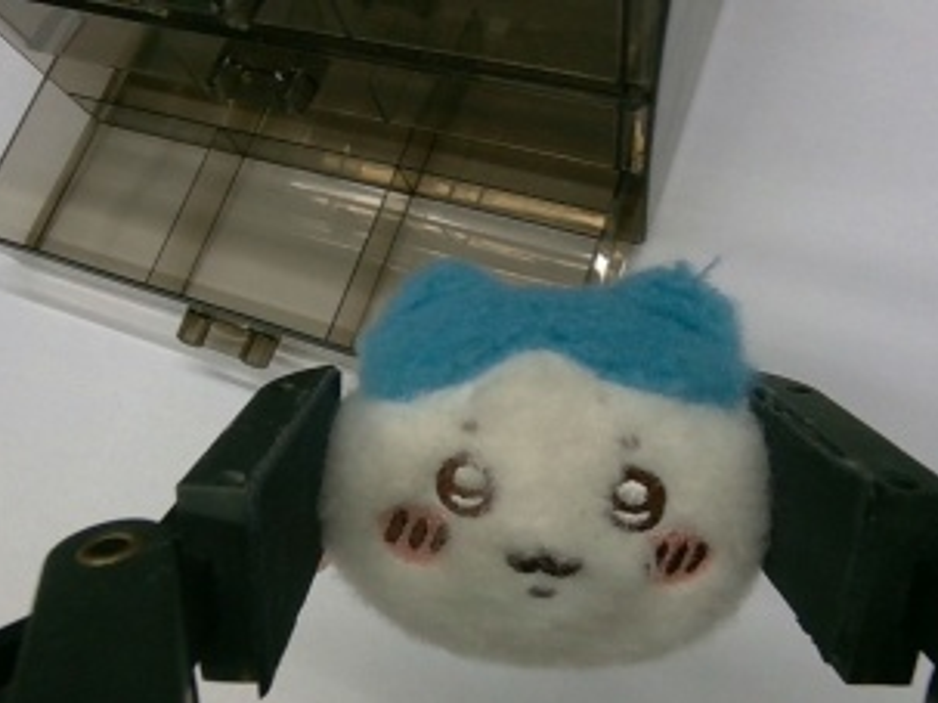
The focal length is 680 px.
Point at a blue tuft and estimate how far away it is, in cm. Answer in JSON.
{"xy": [648, 329], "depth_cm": 7.0}
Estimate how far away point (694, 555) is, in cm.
6.9
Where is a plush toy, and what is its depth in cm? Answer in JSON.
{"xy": [546, 490], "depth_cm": 6.7}
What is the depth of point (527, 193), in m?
0.222
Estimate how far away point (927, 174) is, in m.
0.202
